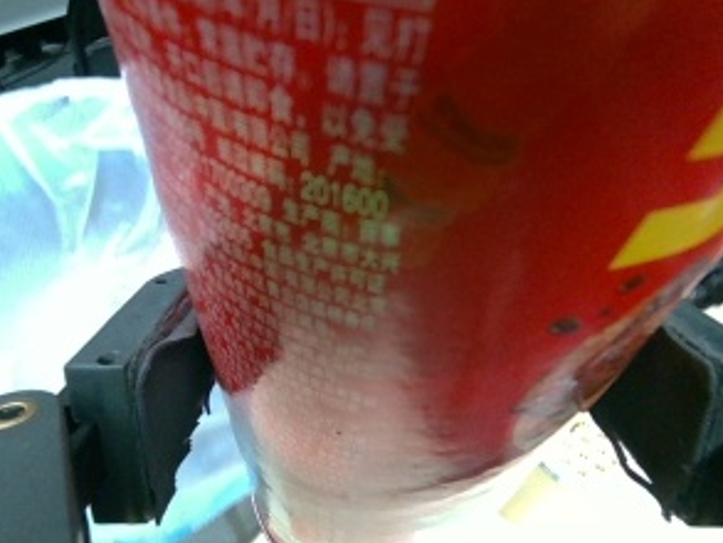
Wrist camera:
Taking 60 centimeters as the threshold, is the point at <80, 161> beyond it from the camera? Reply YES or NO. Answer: NO
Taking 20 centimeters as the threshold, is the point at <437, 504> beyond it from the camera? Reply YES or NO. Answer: NO
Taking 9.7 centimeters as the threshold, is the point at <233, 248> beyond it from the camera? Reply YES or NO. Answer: NO
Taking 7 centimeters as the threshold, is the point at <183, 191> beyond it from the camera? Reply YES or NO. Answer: NO
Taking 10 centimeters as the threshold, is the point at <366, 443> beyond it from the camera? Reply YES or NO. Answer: NO
